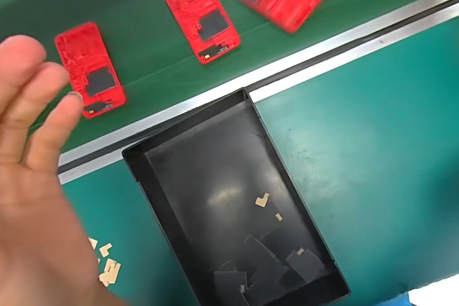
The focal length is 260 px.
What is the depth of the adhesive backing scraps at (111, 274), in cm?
35.5
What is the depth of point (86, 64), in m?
0.354
